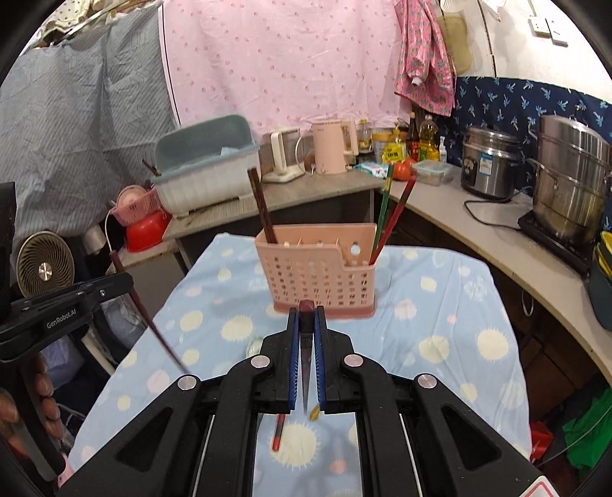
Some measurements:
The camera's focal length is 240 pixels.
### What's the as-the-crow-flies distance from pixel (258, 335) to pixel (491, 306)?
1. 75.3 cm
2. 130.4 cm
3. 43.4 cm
3

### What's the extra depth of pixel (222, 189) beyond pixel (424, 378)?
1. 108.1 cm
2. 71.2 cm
2

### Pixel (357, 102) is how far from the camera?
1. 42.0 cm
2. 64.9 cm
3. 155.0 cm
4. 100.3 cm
4

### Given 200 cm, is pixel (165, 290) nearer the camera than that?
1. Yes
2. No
1

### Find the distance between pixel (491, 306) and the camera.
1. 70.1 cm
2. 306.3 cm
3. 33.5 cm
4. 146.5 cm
3

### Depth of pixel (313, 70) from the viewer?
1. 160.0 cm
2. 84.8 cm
2

